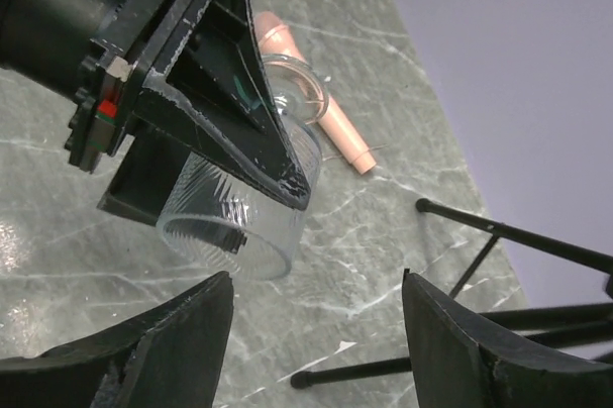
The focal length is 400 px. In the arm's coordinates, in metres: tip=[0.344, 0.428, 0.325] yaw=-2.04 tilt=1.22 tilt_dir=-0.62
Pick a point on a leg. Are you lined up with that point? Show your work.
Leg: pixel (304, 380)
Going straight down, the gripper lands at: (226, 332)
Offset right in the picture ≈ 0.080 m
Offset up in the picture ≈ -0.048 m
Picture right, in the arm's axes = (cos(yaw), sin(yaw)) = (cos(-2.04), sin(-2.04)) = (-0.452, -0.892)
Picture up, in the arm's axes = (-sin(yaw), cos(yaw)) = (0.892, -0.452)
Move = offset right × picture right + offset up × picture up = 0.080 × (-0.452, -0.892) + (-0.048) × (0.892, -0.452) = (-0.079, -0.050) m
Goal = tip + move = (0.344, 0.428) + (-0.079, -0.050) = (0.265, 0.378) m
Length of the move = √((-0.079)² + (-0.050)²) = 0.093 m
Lined up (within 0.02 m)? 0.093 ≥ 0.02, so no
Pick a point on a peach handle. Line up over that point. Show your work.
Peach handle: pixel (273, 32)
Going straight down, the gripper lands at: (226, 332)
Offset right in the picture ≈ 0.020 m
Offset up in the picture ≈ 0.348 m
Picture right, in the arm's axes = (cos(yaw), sin(yaw)) = (cos(-2.04), sin(-2.04)) = (-0.452, -0.892)
Picture up, in the arm's axes = (-sin(yaw), cos(yaw)) = (0.892, -0.452)
Move = offset right × picture right + offset up × picture up = 0.020 × (-0.452, -0.892) + 0.348 × (0.892, -0.452) = (0.301, -0.175) m
Goal = tip + move = (0.344, 0.428) + (0.301, -0.175) = (0.645, 0.253) m
Length of the move = √(0.301² + (-0.175)²) = 0.348 m
Lined up already (within 0.02 m)? 0.348 ≥ 0.02, so no
